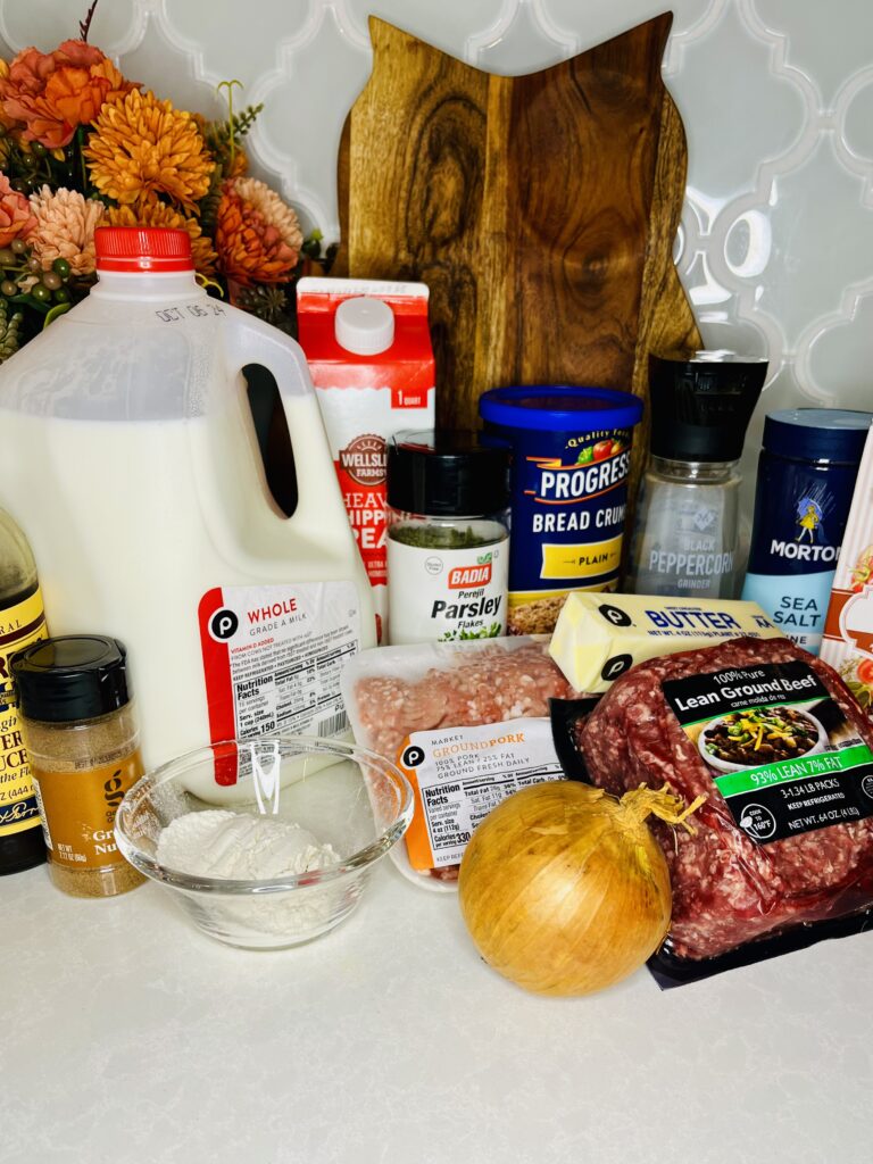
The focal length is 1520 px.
Question: Quick one: the yellow onion or the glass bowl, which is farther out from the camera? Reply in plain English.
Answer: The glass bowl is farther.

Question: Estimate the true distance between the progresso bread crumbs canister near (x=562, y=490) and the ground pork package near (x=456, y=734). In millimeters, please. Reply in plain English.
Answer: Somewhere around 137 millimeters.

Question: Measure the glass bowl near (x=283, y=795) to the yellow onion near (x=570, y=884), straight line. In millimeters, please. Reply in plain English.
Answer: Roughly 169 millimeters in a straight line.

Question: Distance of the progresso bread crumbs canister from the lens, in millimeters? Reply in plain English.
Answer: It's 731 millimeters away.

Question: How far away from the viewer does the ground pork package near (x=456, y=734) sit, in millimeters? Reply in plain English.
Answer: That's 671 millimeters.

Question: Distance, the red and white carton near (x=367, y=393) to pixel (x=814, y=301), in millimeters? Reply in plain English.
Answer: Estimated: 243 millimeters.

Question: In this picture, how far from the camera is the red and white carton near (x=367, y=393), in millimeters? Reply in plain English.
Answer: Estimated at 724 millimeters.

Question: Determine whether pixel (x=814, y=301) or the nutmeg spice jar is closer to the camera. Reply in plain English.
Answer: Should be the nutmeg spice jar.

